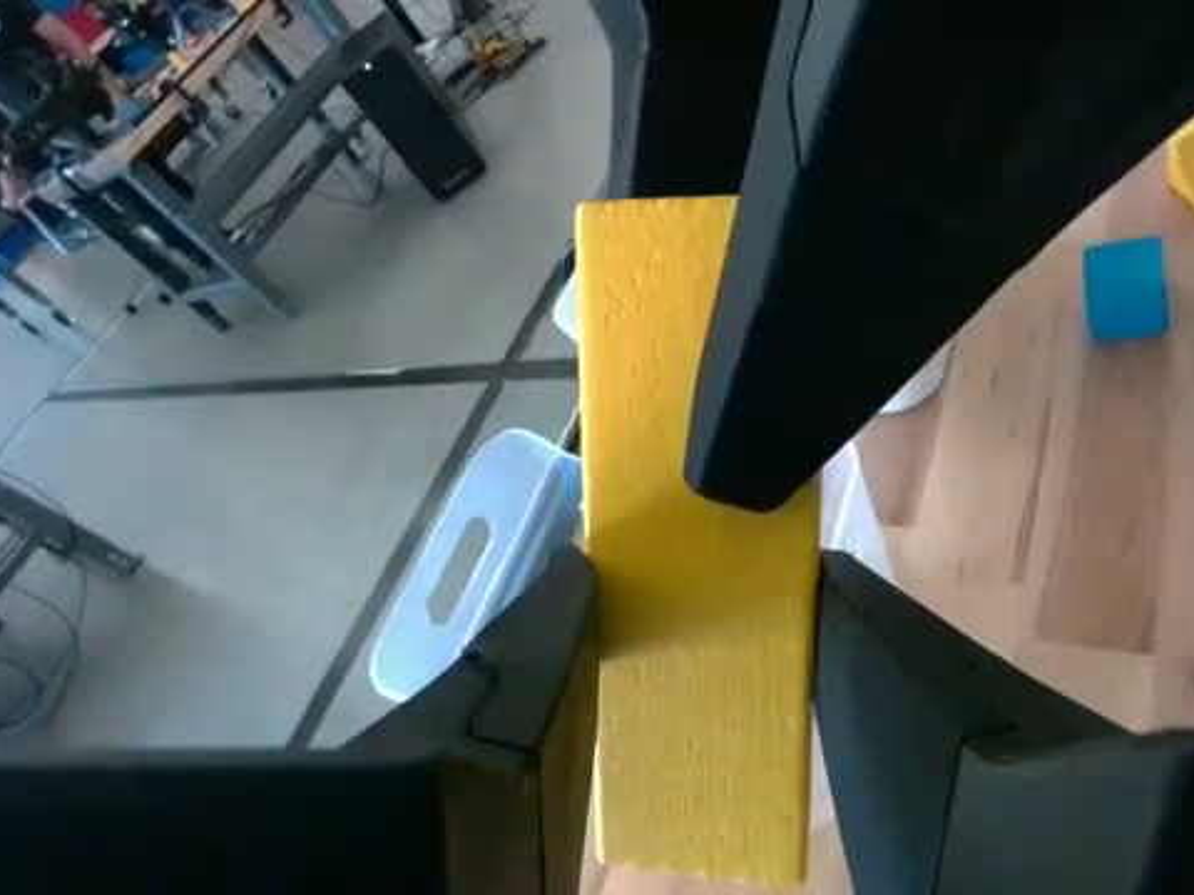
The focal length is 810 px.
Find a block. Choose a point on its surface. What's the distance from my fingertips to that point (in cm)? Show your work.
Where the fingertips would meet: pixel (704, 595), depth ~ 11.0 cm
Block: pixel (695, 650), depth ~ 10.3 cm
Ahead = object depth - fingertip depth = 10.3 - 11.0 = -0.7 cm
Right of the fingertips ~ -0.2 cm
Down from the fingertips ~ 0.6 cm
Straight-line distance = sqrt(ahead**2 + right**2 + down**2) = sqrt((-0.7)**2 + (-0.2)**2 + 0.6**2) = 0.9 cm
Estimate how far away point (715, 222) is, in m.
0.10
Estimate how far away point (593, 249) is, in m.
0.10
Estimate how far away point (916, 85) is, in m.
0.07
